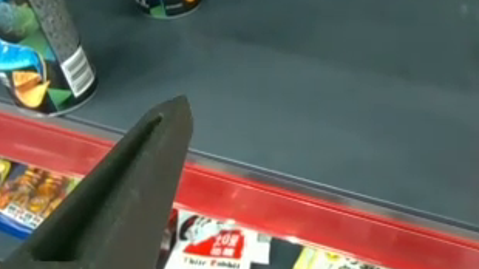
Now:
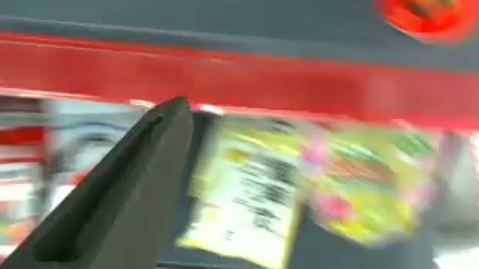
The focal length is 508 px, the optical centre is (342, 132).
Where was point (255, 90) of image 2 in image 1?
[368, 242]
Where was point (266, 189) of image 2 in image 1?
out of view
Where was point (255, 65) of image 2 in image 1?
[372, 223]
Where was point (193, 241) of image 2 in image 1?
out of view
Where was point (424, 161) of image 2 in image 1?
out of view
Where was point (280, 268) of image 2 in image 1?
out of view
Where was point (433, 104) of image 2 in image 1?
out of view
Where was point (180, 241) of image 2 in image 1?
out of view
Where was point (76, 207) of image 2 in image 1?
on the gripper
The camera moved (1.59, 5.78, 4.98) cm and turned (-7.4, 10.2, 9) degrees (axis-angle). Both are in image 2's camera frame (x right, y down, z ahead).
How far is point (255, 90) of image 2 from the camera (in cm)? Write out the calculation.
In image 1: (368, 242)
Lens distortion: small
Corrected for the turn = (368, 242) rotated by (7.4, -10.2, -9) degrees = (289, 177)
Parallax in y = 177 - 90 = 87 px
Pixels from centre = 177 - 132 = 45 px
Depth = (focal length · move down - pixels from centre · move ahead) / parallax = (508 · 5.78 - 45 · 4.98) / 87 = (2936.24 - 224.1) / 87 = 2712.14 / 87 = 31.2 cm
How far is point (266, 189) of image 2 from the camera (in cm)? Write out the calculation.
In image 1: out of view, so can't triangulate
Depth ≈ 68.2 cm
